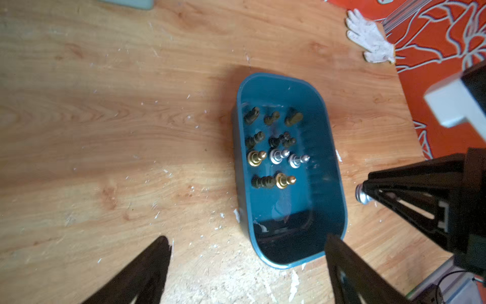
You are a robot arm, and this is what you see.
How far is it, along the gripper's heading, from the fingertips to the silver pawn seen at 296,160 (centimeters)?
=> 20.2 cm.
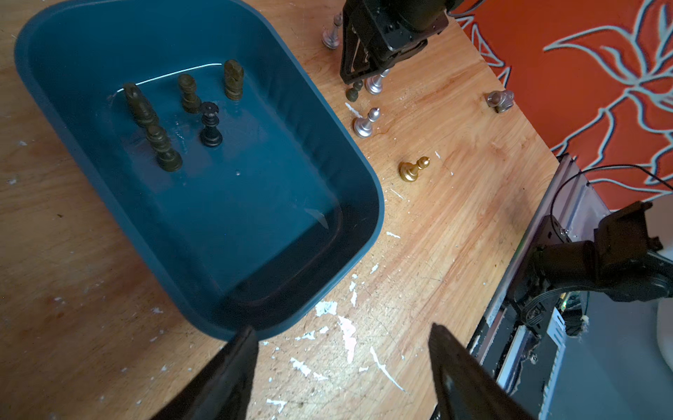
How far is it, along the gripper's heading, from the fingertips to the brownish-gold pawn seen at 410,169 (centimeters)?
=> 21.8 cm.
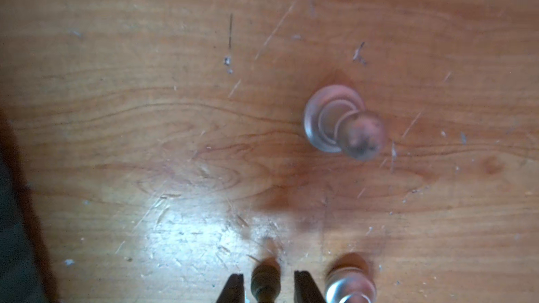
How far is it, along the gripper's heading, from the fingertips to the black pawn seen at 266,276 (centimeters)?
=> 1.4 cm.
